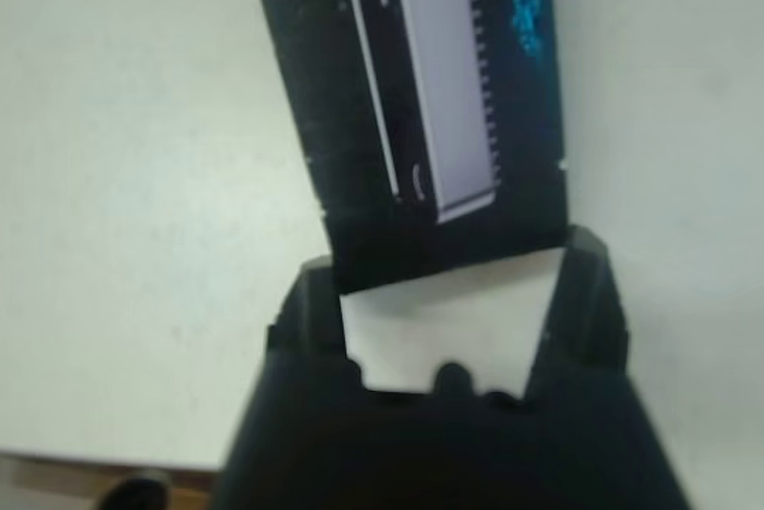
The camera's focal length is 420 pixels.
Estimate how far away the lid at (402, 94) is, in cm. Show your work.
Actual size ≈ 5.9 cm
Edges: (295, 119), (556, 60)
Apparent size = sqrt((556 - 295)^2 + (119 - 60)^2) = 268 px
Depth = focal length * actual size / apparent size = 420 * 5.9 / 268 = 9.2 cm
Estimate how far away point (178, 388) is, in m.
0.133
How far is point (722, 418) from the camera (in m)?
0.119
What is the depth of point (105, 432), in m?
0.136
